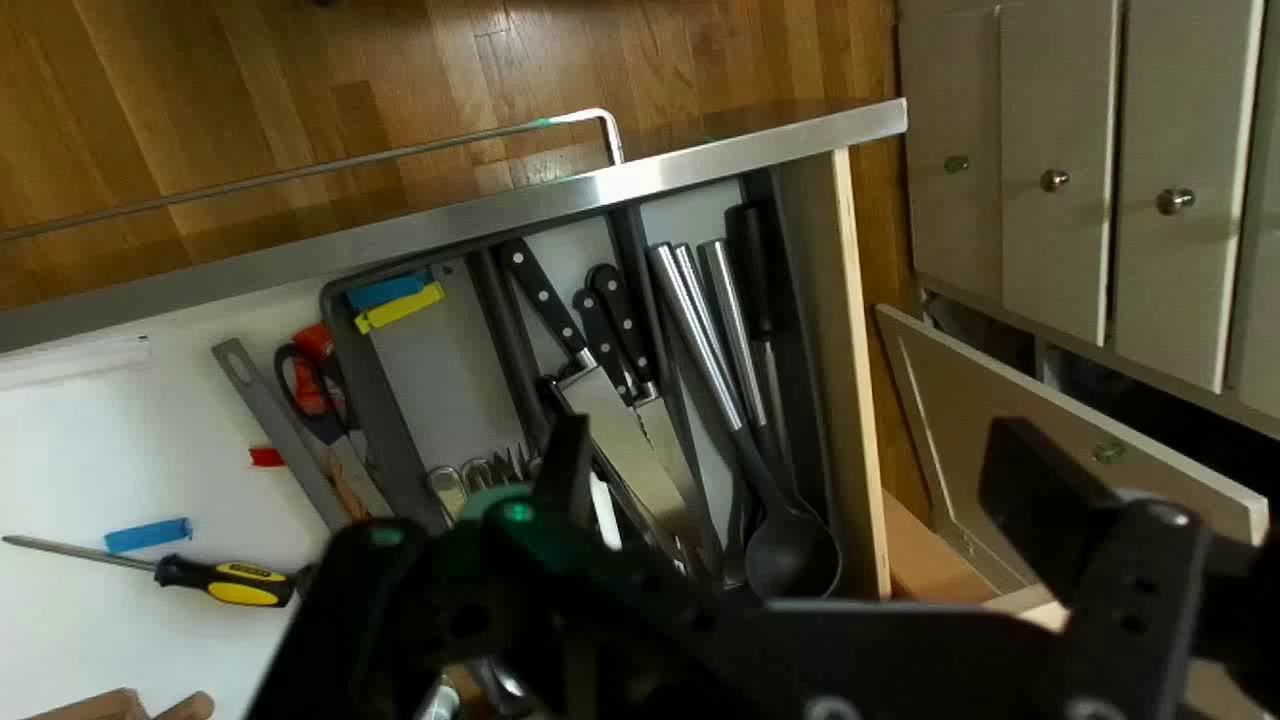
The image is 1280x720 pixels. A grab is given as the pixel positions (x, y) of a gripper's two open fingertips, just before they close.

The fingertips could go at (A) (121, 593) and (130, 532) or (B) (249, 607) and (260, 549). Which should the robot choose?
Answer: B

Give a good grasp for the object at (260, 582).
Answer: [[229, 606], [244, 545]]

